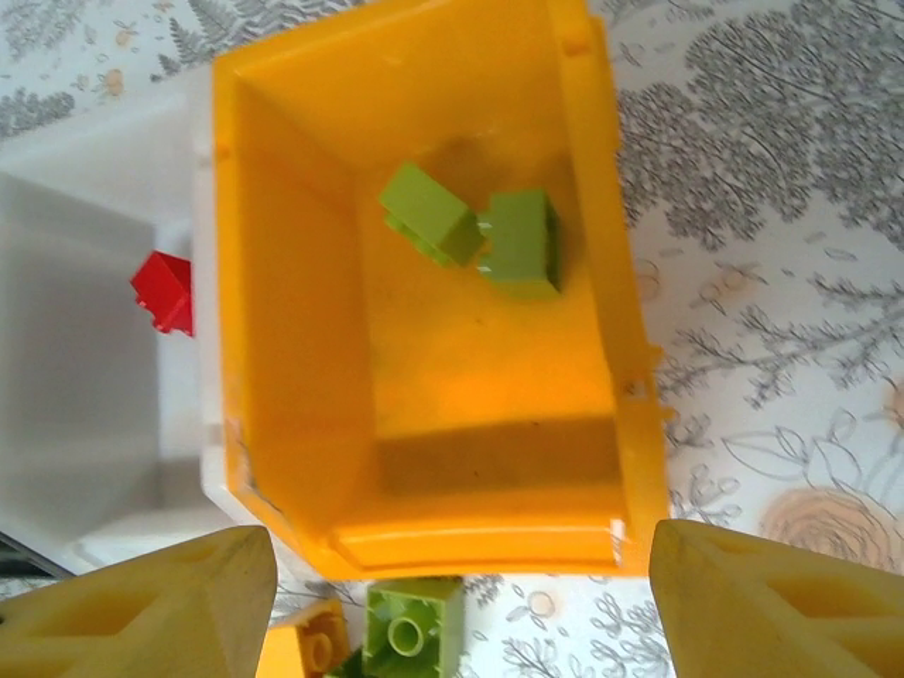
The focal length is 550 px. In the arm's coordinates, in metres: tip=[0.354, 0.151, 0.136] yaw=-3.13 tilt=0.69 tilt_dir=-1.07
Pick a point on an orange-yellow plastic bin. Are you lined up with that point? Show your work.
Orange-yellow plastic bin: pixel (431, 424)
Spot straight below the gripper: (559, 490)
Gap right in the image: about -0.055 m
Gap up in the image: about 0.022 m
Image right, in the arm's axes = (cos(yaw), sin(yaw)) = (cos(-3.13), sin(-3.13)) = (-1.000, -0.012)
Image up, in the arm's axes = (-sin(yaw), cos(yaw)) = (0.012, -1.000)
Move = gap right * image right + gap up * image up = -0.055 * (-1.000, -0.012) + 0.022 * (0.012, -1.000) = (0.055, -0.021) m
Target = tip + move = (0.354, 0.151) + (0.055, -0.021) = (0.409, 0.130) m
Distance to move = sqrt(0.055^2 + (-0.021)^2) = 0.059 m
Lined up (within 0.02 m)? 0.059 >= 0.02, so no
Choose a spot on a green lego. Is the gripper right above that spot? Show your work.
Green lego: pixel (415, 615)
Spot straight below the gripper: (559, 490)
Gap right in the image: about -0.057 m
Gap up in the image: about -0.047 m
Image right, in the arm's axes = (cos(yaw), sin(yaw)) = (cos(-3.13), sin(-3.13)) = (-1.000, -0.012)
Image up, in the arm's axes = (-sin(yaw), cos(yaw)) = (0.012, -1.000)
Move = gap right * image right + gap up * image up = -0.057 * (-1.000, -0.012) + (-0.047) * (0.012, -1.000) = (0.056, 0.048) m
Target = tip + move = (0.354, 0.151) + (0.056, 0.048) = (0.410, 0.199) m
Distance to move = sqrt(0.056^2 + 0.048^2) = 0.074 m
Lined up (within 0.02 m)? 0.074 >= 0.02, so no
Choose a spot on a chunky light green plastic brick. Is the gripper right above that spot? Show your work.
Chunky light green plastic brick: pixel (519, 225)
Spot straight below the gripper: (559, 490)
Gap right in the image: about -0.009 m
Gap up in the image: about 0.087 m
Image right, in the arm's axes = (cos(yaw), sin(yaw)) = (cos(-3.13), sin(-3.13)) = (-1.000, -0.012)
Image up, in the arm's axes = (-sin(yaw), cos(yaw)) = (0.012, -1.000)
Move = gap right * image right + gap up * image up = -0.009 * (-1.000, -0.012) + 0.087 * (0.012, -1.000) = (0.010, -0.087) m
Target = tip + move = (0.354, 0.151) + (0.010, -0.087) = (0.364, 0.064) m
Distance to move = sqrt(0.010^2 + (-0.087)^2) = 0.088 m
Lined up (within 0.02 m)? 0.088 >= 0.02, so no
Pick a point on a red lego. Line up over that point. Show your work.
Red lego: pixel (161, 283)
Spot straight below the gripper: (559, 490)
Gap right in the image: about -0.167 m
Gap up in the image: about 0.083 m
Image right, in the arm's axes = (cos(yaw), sin(yaw)) = (cos(-3.13), sin(-3.13)) = (-1.000, -0.012)
Image up, in the arm's axes = (-sin(yaw), cos(yaw)) = (0.012, -1.000)
Move = gap right * image right + gap up * image up = -0.167 * (-1.000, -0.012) + 0.083 * (0.012, -1.000) = (0.168, -0.081) m
Target = tip + move = (0.354, 0.151) + (0.168, -0.081) = (0.522, 0.070) m
Distance to move = sqrt(0.168^2 + (-0.081)^2) = 0.187 m
Already lined up (within 0.02 m)? 0.187 >= 0.02, so no
